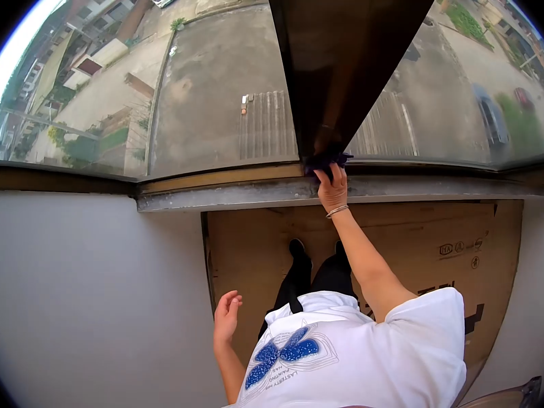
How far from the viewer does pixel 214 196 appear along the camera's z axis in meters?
0.729

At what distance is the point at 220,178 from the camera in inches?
28.35

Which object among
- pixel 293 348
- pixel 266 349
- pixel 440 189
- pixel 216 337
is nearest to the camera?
pixel 293 348

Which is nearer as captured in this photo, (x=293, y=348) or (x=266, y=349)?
(x=293, y=348)

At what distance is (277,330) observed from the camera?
40.0 centimetres

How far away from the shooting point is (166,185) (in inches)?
29.90

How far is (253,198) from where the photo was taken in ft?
2.356

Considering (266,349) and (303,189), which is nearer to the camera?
(266,349)

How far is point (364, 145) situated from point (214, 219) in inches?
158.78

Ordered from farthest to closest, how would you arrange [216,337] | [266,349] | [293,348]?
1. [216,337]
2. [266,349]
3. [293,348]

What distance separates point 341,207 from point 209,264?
1191 millimetres

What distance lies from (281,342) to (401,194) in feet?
2.043

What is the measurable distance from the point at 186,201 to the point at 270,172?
1.118 feet

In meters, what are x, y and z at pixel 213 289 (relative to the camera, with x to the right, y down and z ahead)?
(-0.431, 0.625, 1.411)

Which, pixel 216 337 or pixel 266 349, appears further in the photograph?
pixel 216 337

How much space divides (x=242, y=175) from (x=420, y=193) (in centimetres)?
65.9

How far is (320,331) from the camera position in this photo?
11.17 inches

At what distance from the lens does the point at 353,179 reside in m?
0.665

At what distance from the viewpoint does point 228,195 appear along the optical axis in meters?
0.724

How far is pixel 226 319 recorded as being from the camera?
0.420 metres

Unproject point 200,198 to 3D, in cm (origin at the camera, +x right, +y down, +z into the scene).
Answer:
(-25.9, -2.1, 73.3)

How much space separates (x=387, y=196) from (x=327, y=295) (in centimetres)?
40.6

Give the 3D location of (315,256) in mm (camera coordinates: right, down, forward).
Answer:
(290, 347, 1353)
